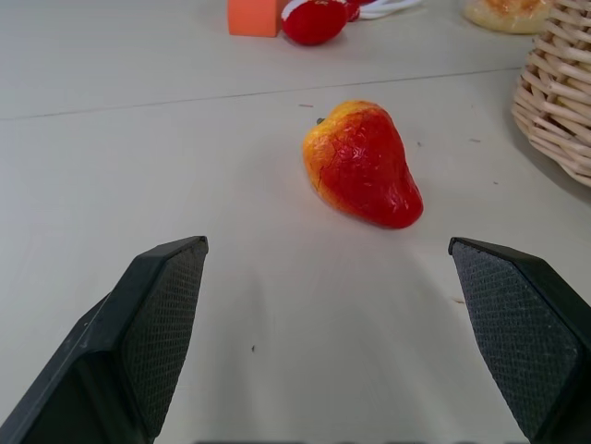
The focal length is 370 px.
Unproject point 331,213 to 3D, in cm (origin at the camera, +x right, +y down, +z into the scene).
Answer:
(1.9, -0.5, 19.6)

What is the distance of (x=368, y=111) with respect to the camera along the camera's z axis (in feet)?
0.60

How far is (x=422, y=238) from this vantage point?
0.18m

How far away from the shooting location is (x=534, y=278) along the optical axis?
0.07 m

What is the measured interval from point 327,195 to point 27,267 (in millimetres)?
149

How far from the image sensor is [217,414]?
12.3 centimetres

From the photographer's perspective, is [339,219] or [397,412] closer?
[397,412]

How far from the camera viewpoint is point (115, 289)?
0.07 m

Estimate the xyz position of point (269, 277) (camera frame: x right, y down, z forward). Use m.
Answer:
(-0.012, 0.025, 0.165)

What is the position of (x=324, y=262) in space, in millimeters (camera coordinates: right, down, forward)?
(14, 19, 171)

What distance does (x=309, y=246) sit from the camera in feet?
0.59

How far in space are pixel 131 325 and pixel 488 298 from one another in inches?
3.00

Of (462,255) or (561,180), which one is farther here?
(561,180)

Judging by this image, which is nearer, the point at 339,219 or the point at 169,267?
the point at 169,267

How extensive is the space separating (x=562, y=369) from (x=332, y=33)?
33.1 cm

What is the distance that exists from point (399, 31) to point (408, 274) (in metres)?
0.30

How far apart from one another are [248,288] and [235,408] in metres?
0.05

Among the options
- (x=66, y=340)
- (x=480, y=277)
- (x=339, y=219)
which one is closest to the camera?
(x=66, y=340)

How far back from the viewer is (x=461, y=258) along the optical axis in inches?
3.87

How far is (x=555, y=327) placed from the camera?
0.06 meters

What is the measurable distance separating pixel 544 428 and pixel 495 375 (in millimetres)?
17

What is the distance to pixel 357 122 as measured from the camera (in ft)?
0.59

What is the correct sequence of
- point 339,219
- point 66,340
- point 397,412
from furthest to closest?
point 339,219
point 397,412
point 66,340
